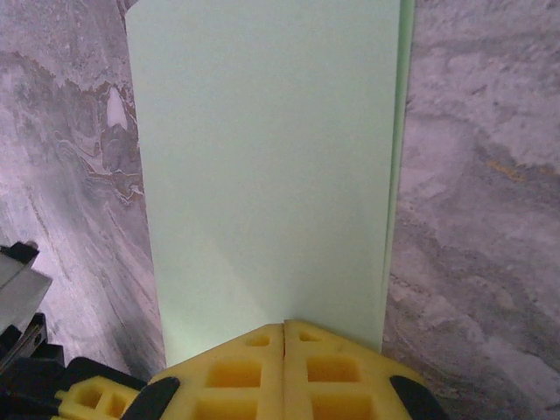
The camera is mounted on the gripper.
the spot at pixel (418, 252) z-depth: 0.066 meters
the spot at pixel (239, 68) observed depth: 0.092 meters
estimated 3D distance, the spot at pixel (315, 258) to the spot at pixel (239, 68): 0.054 meters
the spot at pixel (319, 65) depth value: 0.075 meters
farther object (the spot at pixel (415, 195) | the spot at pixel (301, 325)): The spot at pixel (301, 325)
